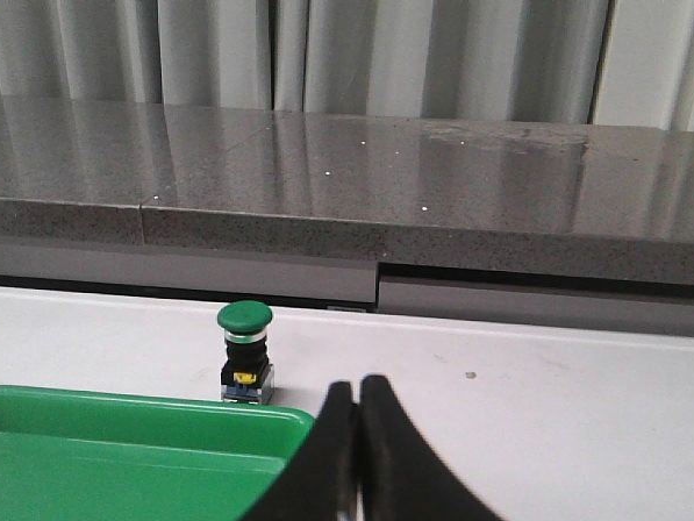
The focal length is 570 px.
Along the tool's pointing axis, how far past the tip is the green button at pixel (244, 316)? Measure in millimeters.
260 millimeters
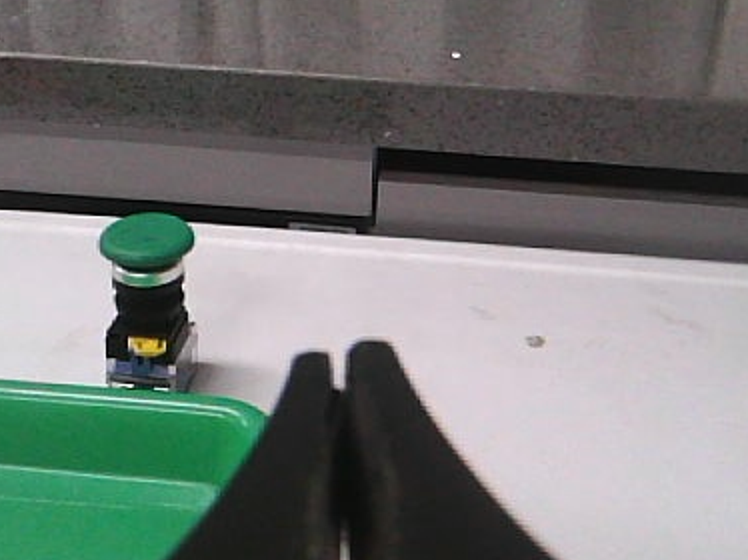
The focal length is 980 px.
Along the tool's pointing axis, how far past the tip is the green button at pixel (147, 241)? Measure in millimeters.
260 millimeters
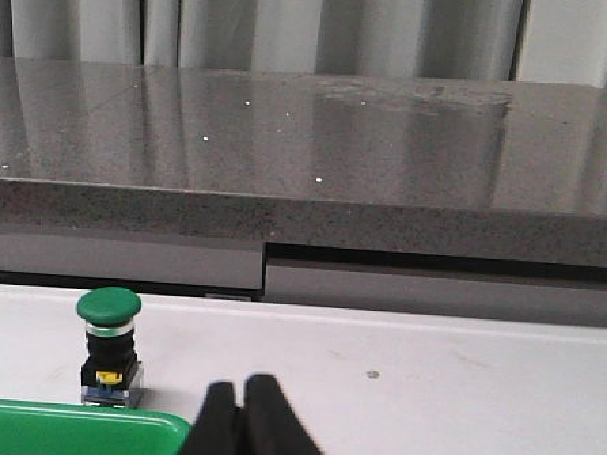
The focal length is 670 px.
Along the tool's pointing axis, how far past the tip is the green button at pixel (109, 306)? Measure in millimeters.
260 millimeters
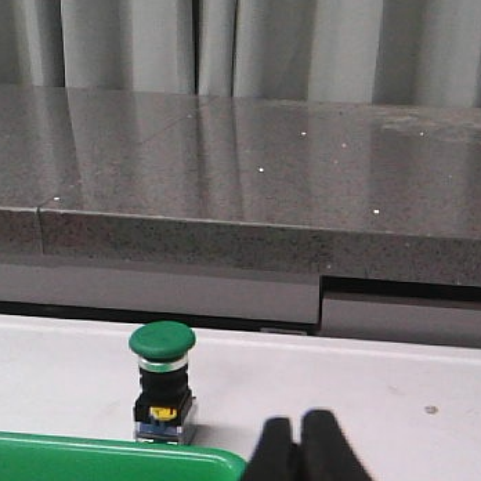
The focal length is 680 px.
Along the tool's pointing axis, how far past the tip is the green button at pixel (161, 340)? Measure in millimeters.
260 millimeters
